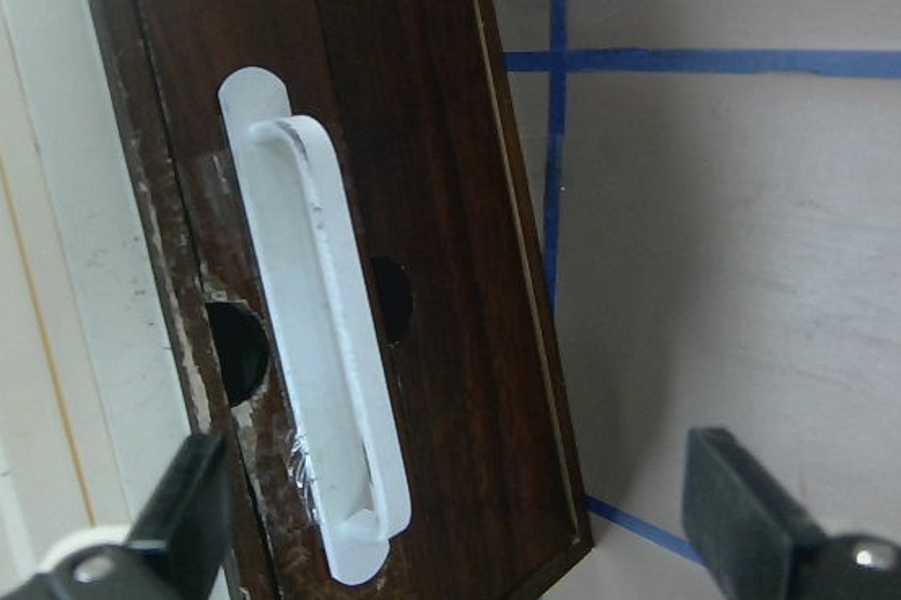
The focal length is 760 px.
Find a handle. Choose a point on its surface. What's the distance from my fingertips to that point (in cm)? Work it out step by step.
Where the fingertips would meet: pixel (454, 441), depth ≈ 15.9 cm
Handle: pixel (314, 358), depth ≈ 28.6 cm
Ahead = object depth - fingertip depth = 28.6 - 15.9 = 12.7 cm
Right of the fingertips ≈ -4.3 cm
Down from the fingertips ≈ -0.1 cm
Total distance = sqrt(ahead^2 + right^2 + down^2) = sqrt(12.7^2 + (-4.3)^2 + (-0.1)^2) = 13.4 cm
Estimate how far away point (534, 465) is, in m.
0.38
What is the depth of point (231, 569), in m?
0.27
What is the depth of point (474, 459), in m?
0.36
